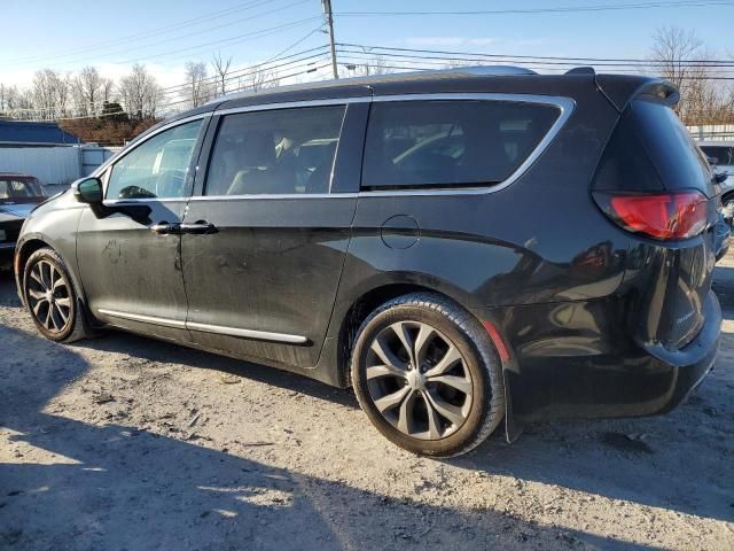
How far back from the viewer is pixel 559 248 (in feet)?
8.84

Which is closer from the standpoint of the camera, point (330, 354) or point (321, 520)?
point (321, 520)

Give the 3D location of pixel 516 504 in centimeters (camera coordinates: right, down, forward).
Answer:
(68, 104, 282)

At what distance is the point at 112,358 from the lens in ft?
15.6

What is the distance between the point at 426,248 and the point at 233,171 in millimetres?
1511

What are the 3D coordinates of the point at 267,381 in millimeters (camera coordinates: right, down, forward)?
(-687, 734, 4281)

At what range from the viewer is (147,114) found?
7094 centimetres

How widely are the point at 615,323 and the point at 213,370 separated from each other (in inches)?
114

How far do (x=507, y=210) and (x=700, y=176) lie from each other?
1.01m

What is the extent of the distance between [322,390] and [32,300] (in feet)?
9.39

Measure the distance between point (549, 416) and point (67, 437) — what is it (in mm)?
2616

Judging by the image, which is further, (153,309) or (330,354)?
(153,309)

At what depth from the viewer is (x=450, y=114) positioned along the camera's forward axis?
10.2 ft

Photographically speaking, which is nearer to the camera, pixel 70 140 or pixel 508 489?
pixel 508 489

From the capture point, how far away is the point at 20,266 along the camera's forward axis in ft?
17.9

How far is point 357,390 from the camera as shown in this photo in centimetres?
336

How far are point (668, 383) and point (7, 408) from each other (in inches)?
149

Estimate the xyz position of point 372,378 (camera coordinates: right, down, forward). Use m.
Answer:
(0.03, 0.54, 3.28)

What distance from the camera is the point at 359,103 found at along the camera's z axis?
3402 millimetres

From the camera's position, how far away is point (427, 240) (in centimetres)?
301

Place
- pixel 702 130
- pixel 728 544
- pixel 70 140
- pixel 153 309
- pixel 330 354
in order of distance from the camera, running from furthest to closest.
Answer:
1. pixel 70 140
2. pixel 702 130
3. pixel 153 309
4. pixel 330 354
5. pixel 728 544

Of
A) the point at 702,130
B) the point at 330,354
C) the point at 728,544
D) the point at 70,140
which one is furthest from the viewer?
the point at 70,140

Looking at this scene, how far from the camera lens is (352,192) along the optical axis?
330 cm
